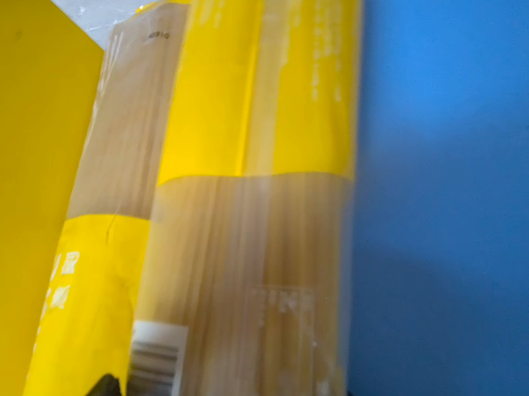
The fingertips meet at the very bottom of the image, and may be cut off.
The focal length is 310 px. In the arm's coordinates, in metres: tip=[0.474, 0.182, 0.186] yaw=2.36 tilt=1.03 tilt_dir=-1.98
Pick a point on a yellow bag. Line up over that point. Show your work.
Yellow bag: pixel (251, 221)
Where the gripper would land: (216, 388)
Gap right in the picture ≈ 0.018 m
Gap up in the picture ≈ 0.044 m
Picture right, in the arm's axes = (cos(yaw), sin(yaw)) = (cos(2.36), sin(2.36)) = (-0.710, 0.704)
Picture up, in the arm's axes = (-sin(yaw), cos(yaw)) = (-0.704, -0.710)
Move = gap right × picture right + gap up × picture up = 0.018 × (-0.710, 0.704) + 0.044 × (-0.704, -0.710) = (-0.044, -0.019) m
New position = tip + move = (0.474, 0.182) + (-0.044, -0.019) = (0.430, 0.163) m
Distance to move = √((-0.044)² + (-0.019)²) = 0.048 m
Lined up before moving (within 0.02 m)? 0.048 ≥ 0.02, so no
